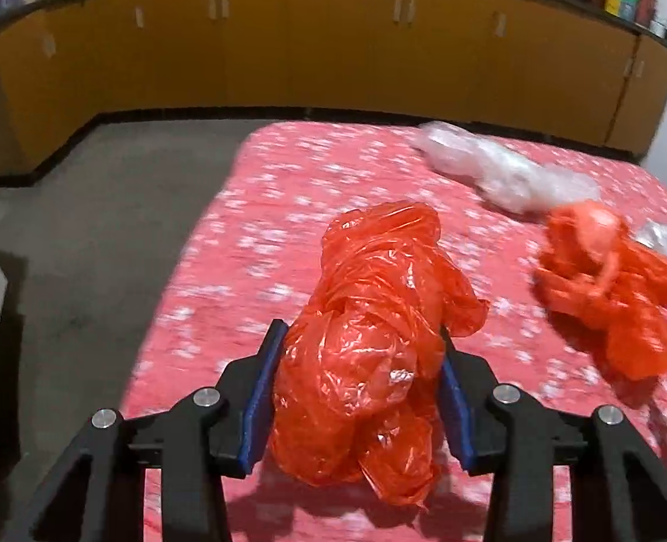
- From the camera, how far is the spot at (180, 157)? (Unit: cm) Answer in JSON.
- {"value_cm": 127.3}
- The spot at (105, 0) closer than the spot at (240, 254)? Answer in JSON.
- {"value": false}
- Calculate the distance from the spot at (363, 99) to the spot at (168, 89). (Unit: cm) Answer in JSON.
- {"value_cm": 90.7}
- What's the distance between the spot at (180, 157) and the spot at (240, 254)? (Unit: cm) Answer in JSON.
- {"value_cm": 125.4}
